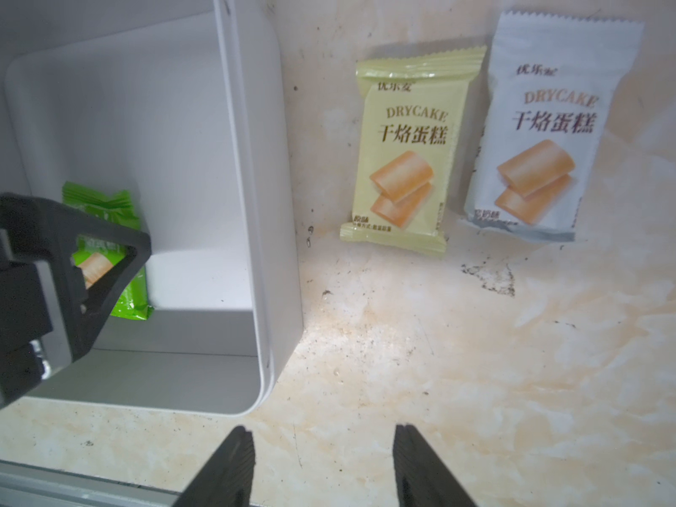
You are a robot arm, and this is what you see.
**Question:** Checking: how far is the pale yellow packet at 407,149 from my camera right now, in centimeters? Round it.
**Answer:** 14cm

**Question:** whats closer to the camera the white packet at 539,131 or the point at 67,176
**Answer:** The white packet at 539,131

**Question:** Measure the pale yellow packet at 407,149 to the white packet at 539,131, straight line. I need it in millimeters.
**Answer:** 54mm

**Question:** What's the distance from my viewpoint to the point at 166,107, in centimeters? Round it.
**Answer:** 16cm

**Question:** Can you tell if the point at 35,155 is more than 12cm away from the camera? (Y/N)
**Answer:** Y

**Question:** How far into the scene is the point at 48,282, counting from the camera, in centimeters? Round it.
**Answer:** 10cm

